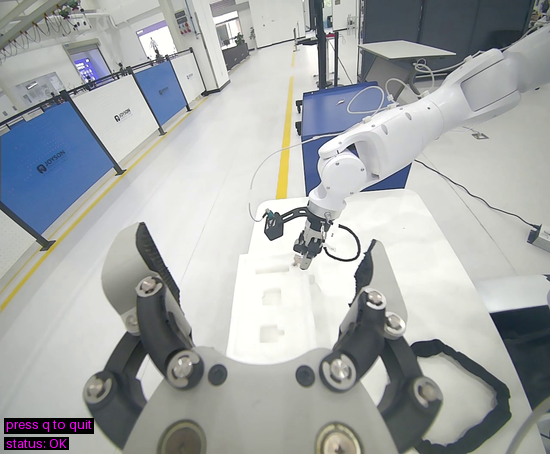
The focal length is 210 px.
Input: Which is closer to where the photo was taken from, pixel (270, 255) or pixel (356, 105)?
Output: pixel (270, 255)
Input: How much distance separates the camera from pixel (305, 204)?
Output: 80.8 cm
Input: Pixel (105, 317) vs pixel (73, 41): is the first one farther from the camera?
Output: no
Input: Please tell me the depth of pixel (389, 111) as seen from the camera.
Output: 33.5 cm
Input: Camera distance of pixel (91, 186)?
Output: 274.6 cm
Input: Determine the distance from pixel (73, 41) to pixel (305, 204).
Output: 697.3 cm
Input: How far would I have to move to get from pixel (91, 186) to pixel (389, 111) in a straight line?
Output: 356.0 cm
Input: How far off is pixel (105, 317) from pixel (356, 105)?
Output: 191.1 cm
